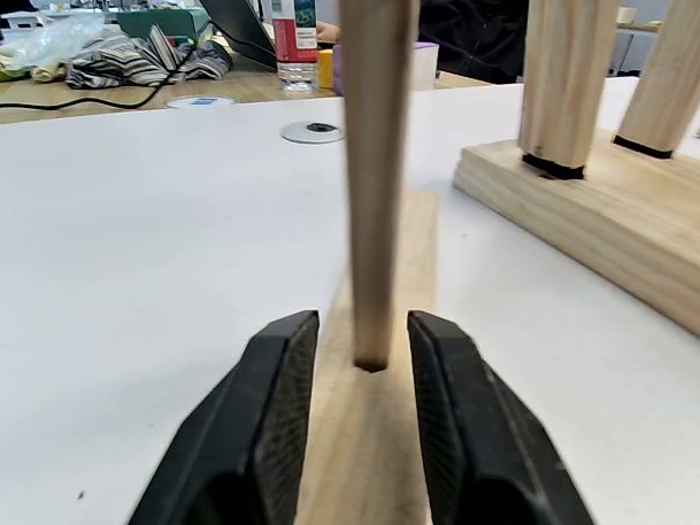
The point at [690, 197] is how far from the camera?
7.1 in
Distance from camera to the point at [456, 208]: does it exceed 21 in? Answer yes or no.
No
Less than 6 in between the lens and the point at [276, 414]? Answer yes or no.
Yes
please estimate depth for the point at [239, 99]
20.6 in
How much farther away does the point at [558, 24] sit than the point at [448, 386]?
4.1 in
